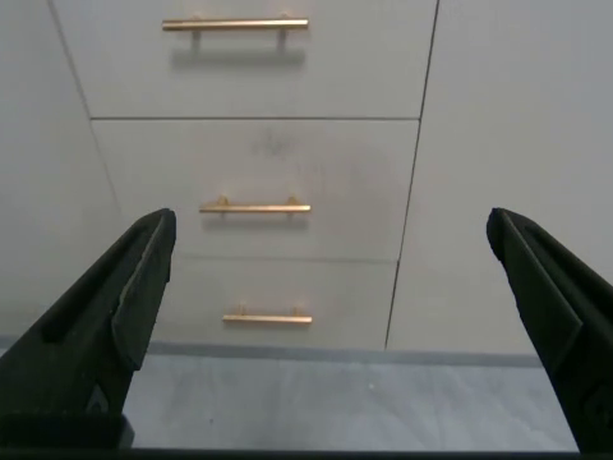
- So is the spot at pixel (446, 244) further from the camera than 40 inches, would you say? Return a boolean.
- False
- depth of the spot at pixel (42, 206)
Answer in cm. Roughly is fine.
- 59 centimeters.
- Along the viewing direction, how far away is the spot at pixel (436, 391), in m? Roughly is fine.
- 0.79 meters.
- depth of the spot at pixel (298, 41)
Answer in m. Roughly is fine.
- 0.44 meters.
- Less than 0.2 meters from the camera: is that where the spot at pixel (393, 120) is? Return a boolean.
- False
